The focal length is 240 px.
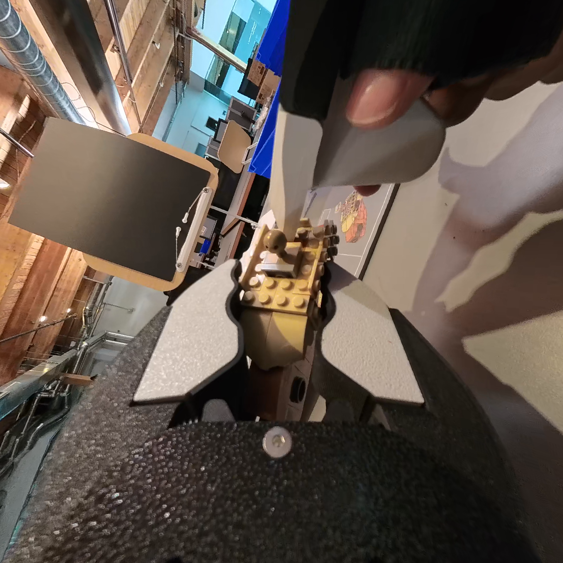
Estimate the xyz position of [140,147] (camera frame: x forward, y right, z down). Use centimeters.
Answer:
(55.8, -33.3, -31.7)

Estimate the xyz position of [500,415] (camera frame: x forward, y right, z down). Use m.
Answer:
(0.107, 0.100, 0.061)

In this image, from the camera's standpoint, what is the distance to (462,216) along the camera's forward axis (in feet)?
0.503

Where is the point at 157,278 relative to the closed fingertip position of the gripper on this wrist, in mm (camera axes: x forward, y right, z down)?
(428, -299, 3)

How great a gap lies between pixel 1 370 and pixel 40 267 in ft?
6.055

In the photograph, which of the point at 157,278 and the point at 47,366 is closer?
the point at 157,278

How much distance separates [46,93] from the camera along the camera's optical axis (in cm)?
236.7

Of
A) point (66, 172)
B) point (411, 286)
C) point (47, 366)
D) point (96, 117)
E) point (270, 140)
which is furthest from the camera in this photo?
point (47, 366)

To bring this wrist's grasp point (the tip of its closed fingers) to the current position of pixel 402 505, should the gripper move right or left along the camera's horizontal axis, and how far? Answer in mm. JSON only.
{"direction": "right", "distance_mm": 22}

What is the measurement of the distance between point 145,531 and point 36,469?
7.800 m

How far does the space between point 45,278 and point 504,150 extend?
615.1 centimetres

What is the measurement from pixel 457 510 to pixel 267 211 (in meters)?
0.658

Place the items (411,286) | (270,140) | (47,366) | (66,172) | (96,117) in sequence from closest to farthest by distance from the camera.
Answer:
(411,286)
(270,140)
(66,172)
(96,117)
(47,366)

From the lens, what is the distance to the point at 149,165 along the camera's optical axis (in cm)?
56.0

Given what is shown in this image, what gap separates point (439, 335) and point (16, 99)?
4.223 meters

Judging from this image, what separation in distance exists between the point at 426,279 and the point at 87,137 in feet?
2.524

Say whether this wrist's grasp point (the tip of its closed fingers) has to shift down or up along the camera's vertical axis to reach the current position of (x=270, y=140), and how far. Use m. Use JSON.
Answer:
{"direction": "up", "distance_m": 0.189}

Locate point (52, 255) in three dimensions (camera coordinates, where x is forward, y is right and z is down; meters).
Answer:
(4.394, -4.258, -0.488)

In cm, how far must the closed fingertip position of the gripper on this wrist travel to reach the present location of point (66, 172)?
70.8

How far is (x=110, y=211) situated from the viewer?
55.7 centimetres

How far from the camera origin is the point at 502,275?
12.4 centimetres

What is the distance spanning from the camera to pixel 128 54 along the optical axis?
4.601m

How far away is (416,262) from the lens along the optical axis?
173mm

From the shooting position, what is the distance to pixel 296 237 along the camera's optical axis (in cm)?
11.8

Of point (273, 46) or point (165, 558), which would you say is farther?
point (273, 46)

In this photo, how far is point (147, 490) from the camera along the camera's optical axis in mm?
43
